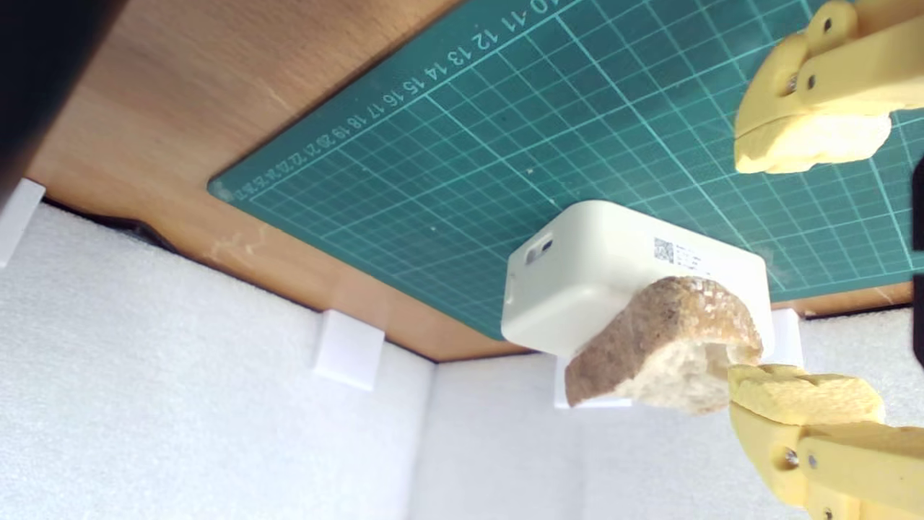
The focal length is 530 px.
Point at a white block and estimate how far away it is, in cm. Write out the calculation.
Position in the image: (351, 340)
Edges: (341, 381), (355, 319)
Size in the image = sqrt((355 - 341)^2 + (381 - 319)^2) = 64 px
True size: about 6.8 cm
Depth = focal length * true size / size in the image = 530 * 6.8 / 64 = 56.3 cm
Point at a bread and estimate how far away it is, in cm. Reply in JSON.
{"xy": [626, 365], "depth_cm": 28.4}
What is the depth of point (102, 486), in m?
0.403
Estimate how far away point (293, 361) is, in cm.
53.6
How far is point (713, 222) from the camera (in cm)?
31.2
